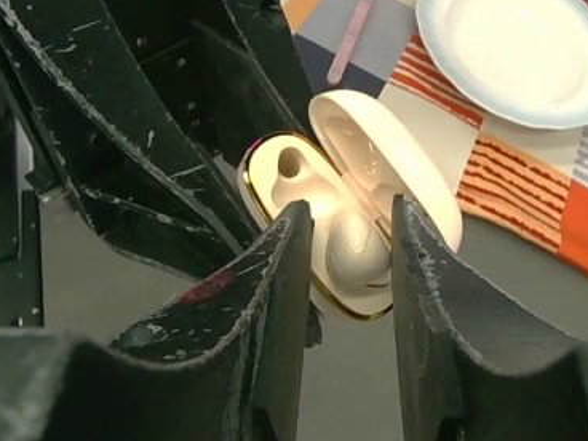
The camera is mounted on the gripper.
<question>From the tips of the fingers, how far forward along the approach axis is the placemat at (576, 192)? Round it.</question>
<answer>Estimated 23cm.</answer>
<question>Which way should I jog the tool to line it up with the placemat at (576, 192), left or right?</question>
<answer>Should be right.</answer>
